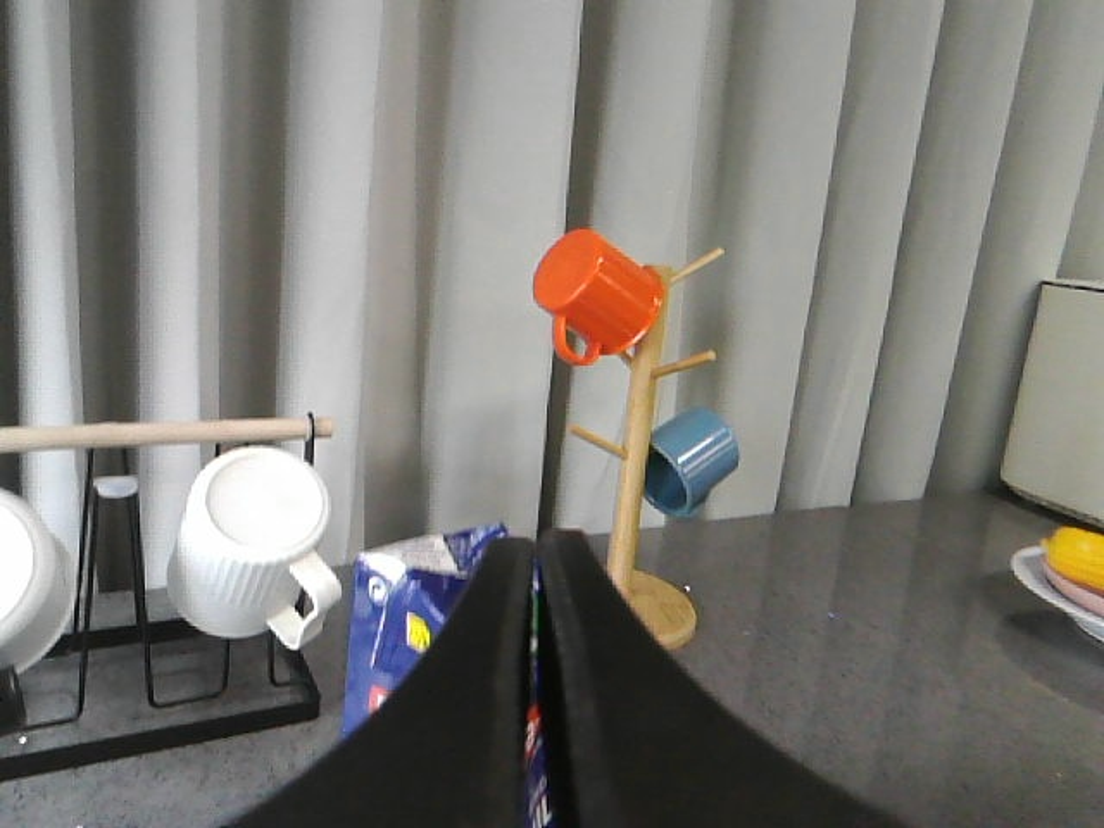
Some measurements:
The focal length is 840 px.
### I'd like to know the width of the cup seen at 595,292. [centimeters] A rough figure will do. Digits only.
9

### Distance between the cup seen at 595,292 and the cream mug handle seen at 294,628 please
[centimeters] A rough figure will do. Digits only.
28

